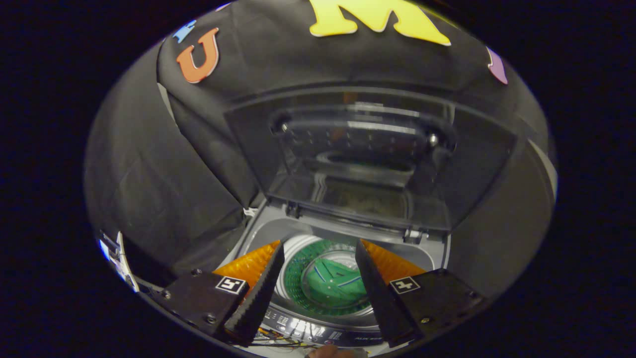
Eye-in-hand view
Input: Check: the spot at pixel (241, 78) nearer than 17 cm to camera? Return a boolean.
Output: false
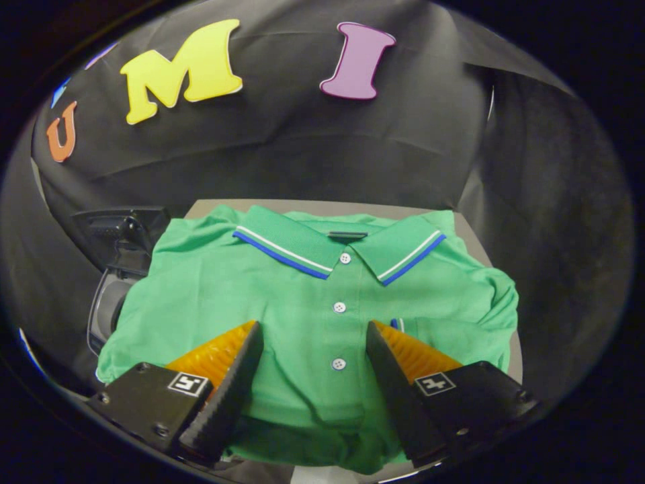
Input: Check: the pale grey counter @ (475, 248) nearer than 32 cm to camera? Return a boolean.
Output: true
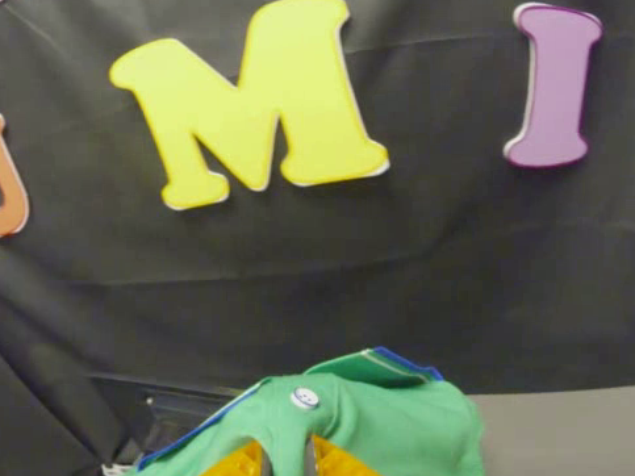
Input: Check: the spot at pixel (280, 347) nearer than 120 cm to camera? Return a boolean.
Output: true
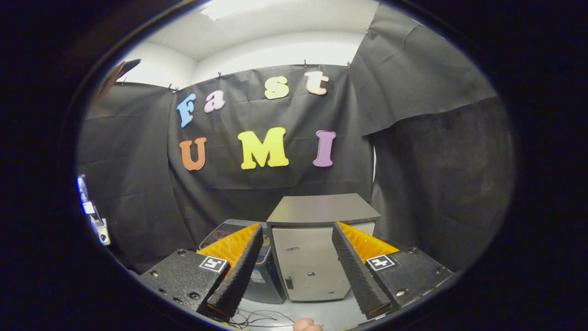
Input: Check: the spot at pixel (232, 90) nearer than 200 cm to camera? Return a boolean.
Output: true
